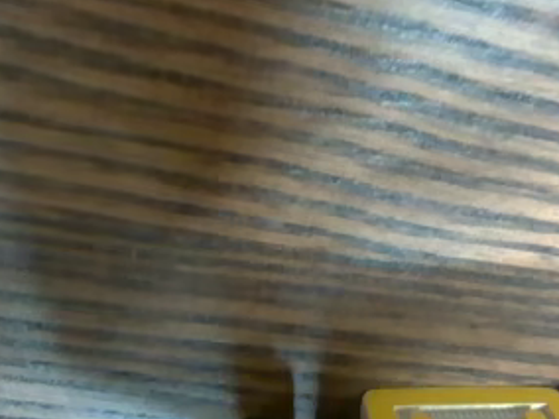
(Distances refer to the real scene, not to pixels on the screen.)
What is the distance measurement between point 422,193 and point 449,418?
3.2cm

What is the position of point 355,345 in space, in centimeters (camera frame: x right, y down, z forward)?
(1.1, 1.9, 9.0)

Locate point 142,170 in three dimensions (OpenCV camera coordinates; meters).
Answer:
(-0.016, -0.005, 0.077)

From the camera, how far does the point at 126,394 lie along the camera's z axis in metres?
0.090

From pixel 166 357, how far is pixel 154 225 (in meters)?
0.020

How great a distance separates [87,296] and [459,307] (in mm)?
50

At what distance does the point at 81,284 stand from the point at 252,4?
41 mm

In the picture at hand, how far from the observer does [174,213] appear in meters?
0.080

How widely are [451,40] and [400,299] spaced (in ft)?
0.114

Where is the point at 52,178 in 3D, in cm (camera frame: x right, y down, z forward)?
(-2.7, -0.4, 7.7)

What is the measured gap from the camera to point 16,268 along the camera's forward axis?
0.081 metres

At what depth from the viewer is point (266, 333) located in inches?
3.45

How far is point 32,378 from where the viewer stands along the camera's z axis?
0.290 ft

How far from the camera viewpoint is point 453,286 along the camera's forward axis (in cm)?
8.7

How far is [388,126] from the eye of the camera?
0.253 ft

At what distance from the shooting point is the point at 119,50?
7.2cm

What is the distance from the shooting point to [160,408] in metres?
0.092
